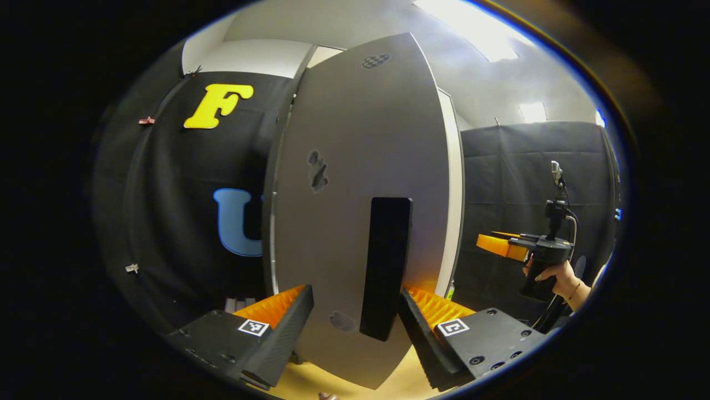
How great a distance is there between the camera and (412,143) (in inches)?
5.25

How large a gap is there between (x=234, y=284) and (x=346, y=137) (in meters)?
0.787

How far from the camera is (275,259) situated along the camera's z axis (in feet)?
0.852

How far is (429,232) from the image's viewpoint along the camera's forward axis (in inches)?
4.81

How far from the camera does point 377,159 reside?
0.155 metres

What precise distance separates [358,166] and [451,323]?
16.1 centimetres

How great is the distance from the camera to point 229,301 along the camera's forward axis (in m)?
0.360

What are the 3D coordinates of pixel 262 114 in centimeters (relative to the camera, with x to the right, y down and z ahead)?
(-41.9, -46.2, 64.2)

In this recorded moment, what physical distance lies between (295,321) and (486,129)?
1510 mm

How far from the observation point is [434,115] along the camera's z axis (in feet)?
0.395

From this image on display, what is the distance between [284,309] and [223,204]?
2.190 feet

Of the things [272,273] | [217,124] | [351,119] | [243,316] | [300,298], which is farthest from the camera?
[217,124]

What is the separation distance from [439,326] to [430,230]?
78 mm

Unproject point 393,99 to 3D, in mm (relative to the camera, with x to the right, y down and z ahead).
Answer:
(39, -118, 145)

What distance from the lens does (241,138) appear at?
1.956 feet

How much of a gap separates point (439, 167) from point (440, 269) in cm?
8.6

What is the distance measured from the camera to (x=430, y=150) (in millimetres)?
124

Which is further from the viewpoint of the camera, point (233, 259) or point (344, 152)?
point (233, 259)

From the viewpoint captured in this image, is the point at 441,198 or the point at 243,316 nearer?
the point at 243,316

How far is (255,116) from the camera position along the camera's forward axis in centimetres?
62.4

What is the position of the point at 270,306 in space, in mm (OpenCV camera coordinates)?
(-58, 81, 94)

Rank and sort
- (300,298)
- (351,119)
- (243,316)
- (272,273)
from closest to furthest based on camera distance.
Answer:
(243,316), (300,298), (351,119), (272,273)

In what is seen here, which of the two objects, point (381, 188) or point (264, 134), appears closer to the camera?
point (381, 188)
